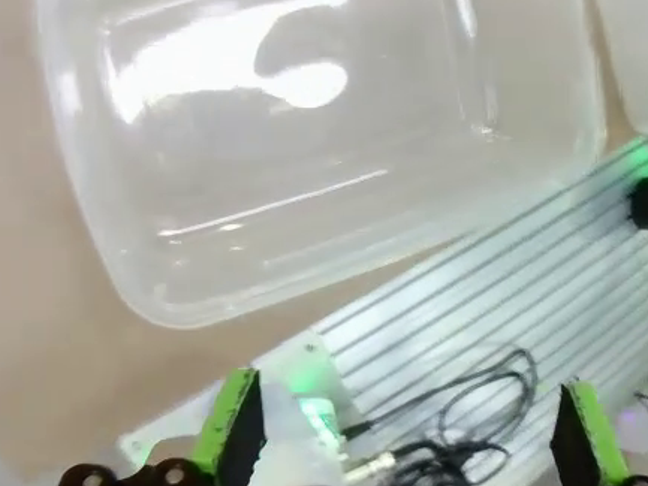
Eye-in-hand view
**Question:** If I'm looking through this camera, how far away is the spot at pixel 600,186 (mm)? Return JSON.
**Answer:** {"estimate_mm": 686}

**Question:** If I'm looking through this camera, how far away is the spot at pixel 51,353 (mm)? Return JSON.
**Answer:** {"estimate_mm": 348}

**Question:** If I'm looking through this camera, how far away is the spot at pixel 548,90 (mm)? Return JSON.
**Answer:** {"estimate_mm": 376}

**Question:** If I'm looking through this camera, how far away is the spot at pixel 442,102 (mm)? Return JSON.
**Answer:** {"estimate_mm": 413}

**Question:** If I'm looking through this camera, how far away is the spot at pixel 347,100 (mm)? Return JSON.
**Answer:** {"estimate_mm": 387}

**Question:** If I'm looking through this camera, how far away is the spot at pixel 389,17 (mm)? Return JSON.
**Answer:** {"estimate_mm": 384}

